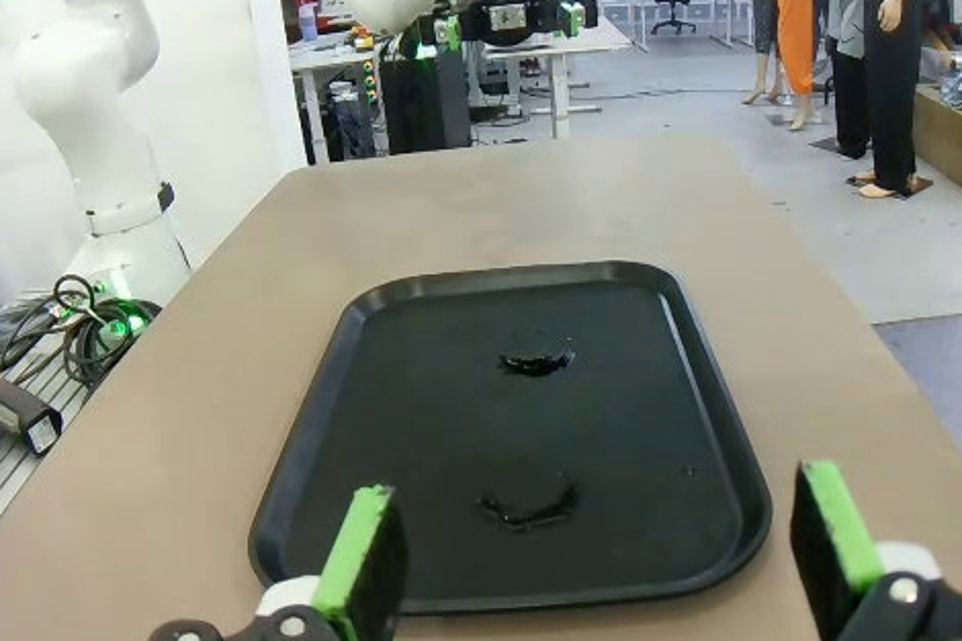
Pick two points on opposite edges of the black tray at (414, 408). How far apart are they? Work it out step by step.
Real span ≈ 26.6 cm
Edges: (279, 460), (738, 419)
Apparent span = √((738 − 279)² + (460 − 419)²) = 461 px
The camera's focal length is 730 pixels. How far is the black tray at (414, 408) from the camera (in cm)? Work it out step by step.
Depth = focal length × real span / apparent span = 730 × 26.6 / 461 = 42.1 cm
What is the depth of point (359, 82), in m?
3.387
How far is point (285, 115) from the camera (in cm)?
198.6
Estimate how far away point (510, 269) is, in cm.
59.8
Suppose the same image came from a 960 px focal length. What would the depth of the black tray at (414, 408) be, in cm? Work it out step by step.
Depth = focal length × real span / apparent span = 960 × 26.6 / 461 = 55.4 cm
